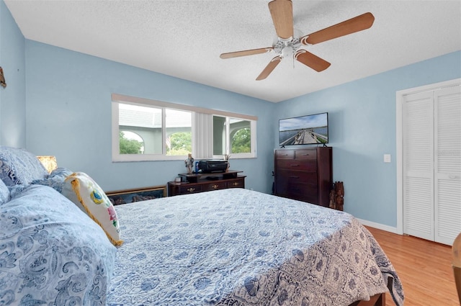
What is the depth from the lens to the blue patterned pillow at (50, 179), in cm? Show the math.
Edge pixels: (30, 183), (72, 172)
True span across the line of sight ~ 22.6 cm
Span in the image = sqrt((72 - 30)**2 + (183 - 172)**2) = 43 px
Focal length ~ 200 px
Distance from the camera = focal length * true span / span in the image = 200 * 22.6 / 43 = 105.1 cm
